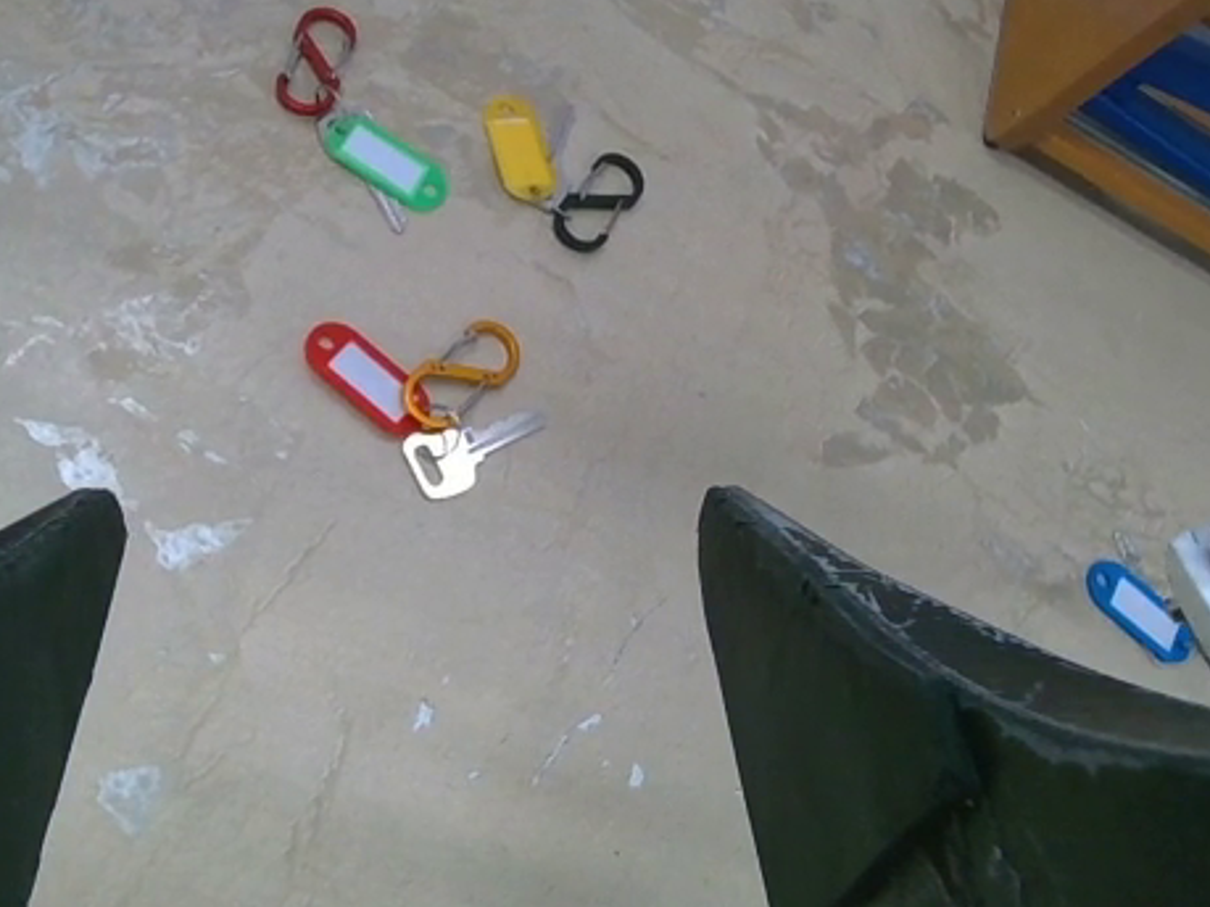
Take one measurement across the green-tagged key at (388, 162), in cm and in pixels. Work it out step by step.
True size: about 5.0 cm
Edges: (327, 121), (440, 198)
Size in the image = sqrt((440 - 327)^2 + (198 - 121)^2) = 137 px
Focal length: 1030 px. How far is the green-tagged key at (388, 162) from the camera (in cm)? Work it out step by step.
Distance from the camera = focal length * true size / size in the image = 1030 * 5.0 / 137 = 37.6 cm
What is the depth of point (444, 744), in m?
0.307
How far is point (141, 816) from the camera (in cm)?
27.6
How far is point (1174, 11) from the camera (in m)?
0.396
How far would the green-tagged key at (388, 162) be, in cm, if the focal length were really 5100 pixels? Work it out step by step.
Distance from the camera = focal length * true size / size in the image = 5100 * 5.0 / 137 = 186.1 cm
